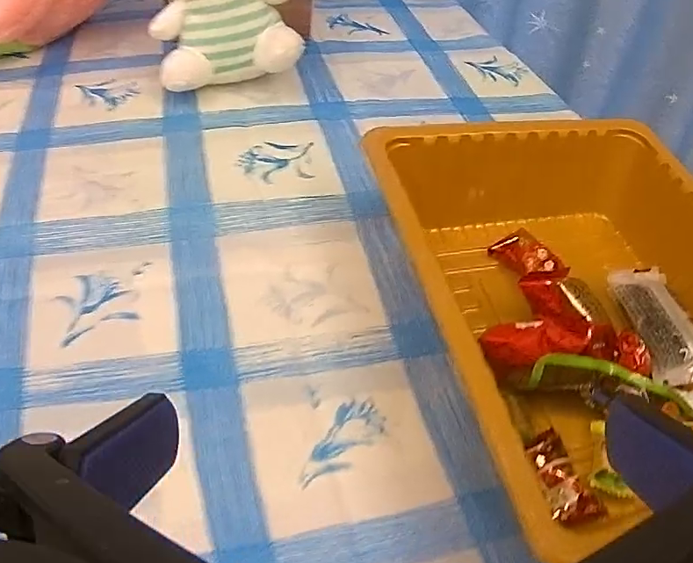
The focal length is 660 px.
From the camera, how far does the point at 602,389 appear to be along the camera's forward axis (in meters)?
0.321

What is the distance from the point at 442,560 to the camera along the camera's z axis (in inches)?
11.03

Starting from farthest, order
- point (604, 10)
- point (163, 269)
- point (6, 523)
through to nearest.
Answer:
point (604, 10)
point (163, 269)
point (6, 523)

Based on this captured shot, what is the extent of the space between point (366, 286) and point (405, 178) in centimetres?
7.2

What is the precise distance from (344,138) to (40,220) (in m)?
0.231

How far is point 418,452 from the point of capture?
1.047 ft

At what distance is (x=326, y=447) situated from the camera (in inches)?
12.50

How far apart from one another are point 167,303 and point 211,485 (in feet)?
0.381

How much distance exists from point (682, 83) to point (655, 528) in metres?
1.014

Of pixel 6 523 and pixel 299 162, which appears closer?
pixel 6 523

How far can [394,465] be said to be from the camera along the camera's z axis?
1.028 ft

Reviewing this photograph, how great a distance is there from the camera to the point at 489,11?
0.799m

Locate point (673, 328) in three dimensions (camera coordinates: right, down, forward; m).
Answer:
(0.192, 0.030, 0.354)

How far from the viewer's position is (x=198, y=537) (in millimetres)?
278

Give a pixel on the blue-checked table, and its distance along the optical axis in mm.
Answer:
(60, 249), 385 mm

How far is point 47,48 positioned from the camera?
1.835 feet

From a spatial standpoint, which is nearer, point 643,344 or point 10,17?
point 643,344

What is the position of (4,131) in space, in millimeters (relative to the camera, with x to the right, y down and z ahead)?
(-273, -114, 461)
